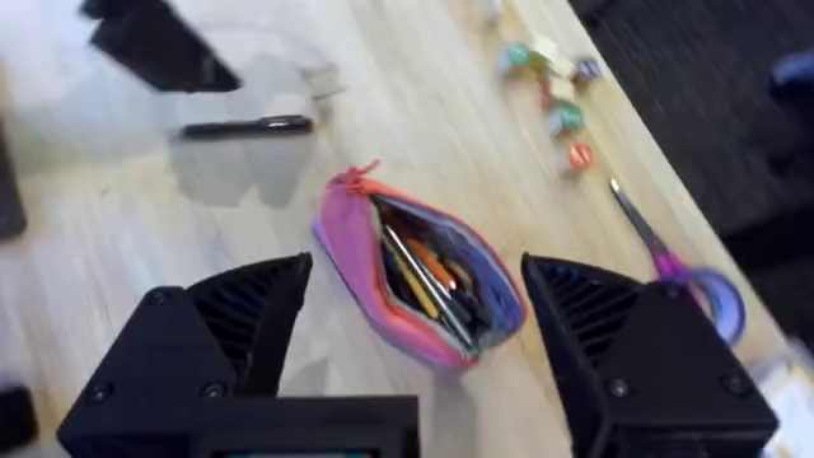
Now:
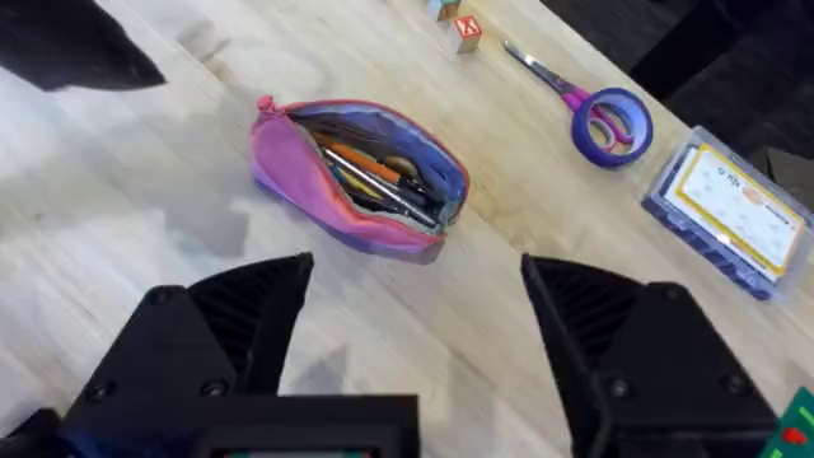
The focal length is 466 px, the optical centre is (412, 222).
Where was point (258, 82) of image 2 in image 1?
[355, 137]
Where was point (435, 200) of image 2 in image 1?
[482, 320]
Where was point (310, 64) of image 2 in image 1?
[411, 137]
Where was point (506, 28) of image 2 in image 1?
[618, 167]
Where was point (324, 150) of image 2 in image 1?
[387, 229]
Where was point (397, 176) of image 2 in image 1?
[452, 281]
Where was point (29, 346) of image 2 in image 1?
[38, 314]
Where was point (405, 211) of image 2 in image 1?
[444, 320]
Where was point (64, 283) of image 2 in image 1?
[97, 264]
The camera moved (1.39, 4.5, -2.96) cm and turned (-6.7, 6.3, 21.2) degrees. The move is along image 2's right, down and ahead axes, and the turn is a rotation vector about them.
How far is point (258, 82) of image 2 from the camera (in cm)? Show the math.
In image 1: (355, 137)
Lens distortion: small
Corrected for the turn = (355, 137) rotated by (6.7, -6.3, -21.2) degrees = (262, 115)
Disparity in y = 115 - 82 = 33 px
Pixels from centre = 115 - 222 = -107 px
Depth = (focal length * move down - pixels from centre * move ahead) / disparity = (466 * 4.5 - (-107) * (-2.96)) / 33 = (2097 - 316.72) / 33 = 1780.28 / 33 = 53.9 cm
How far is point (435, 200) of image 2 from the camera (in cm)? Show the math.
In image 1: (482, 320)
Lens distortion: small
Corrected for the turn = (482, 320) rotated by (6.7, -6.3, -21.2) degrees = (451, 243)
Disparity in y = 243 - 200 = 43 px
Pixels from centre = 243 - 222 = 21 px
Depth = (focal length * move down - pixels from centre * move ahead) / disparity = (466 * 4.5 - 21 * (-2.96)) / 43 = (2097 - (-62.16)) / 43 = 2159.16 / 43 = 50.2 cm
